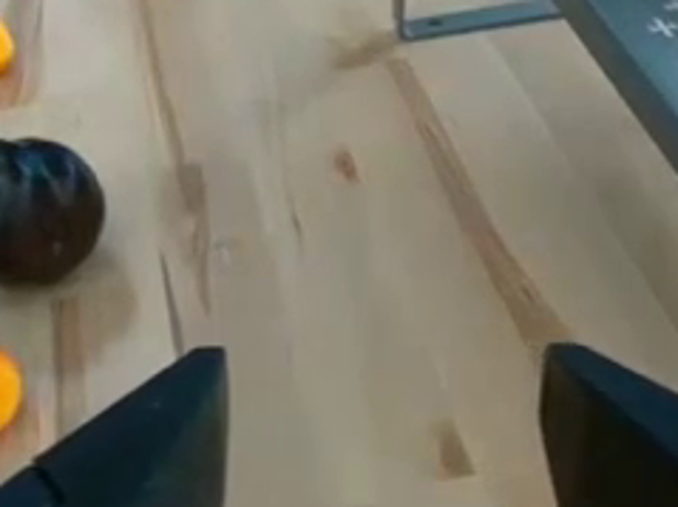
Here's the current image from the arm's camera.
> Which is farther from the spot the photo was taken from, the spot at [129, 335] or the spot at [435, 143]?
I'd go with the spot at [435, 143].
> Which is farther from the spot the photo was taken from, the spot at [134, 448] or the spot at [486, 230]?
I'd go with the spot at [486, 230].
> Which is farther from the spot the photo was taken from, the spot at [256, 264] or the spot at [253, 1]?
I'd go with the spot at [253, 1].
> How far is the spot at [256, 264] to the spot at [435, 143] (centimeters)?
Close to 10.4 cm.
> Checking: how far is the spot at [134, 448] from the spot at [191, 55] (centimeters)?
Roughly 41.3 cm in a straight line.
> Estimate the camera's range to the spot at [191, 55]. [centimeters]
Approximately 46.8 cm.
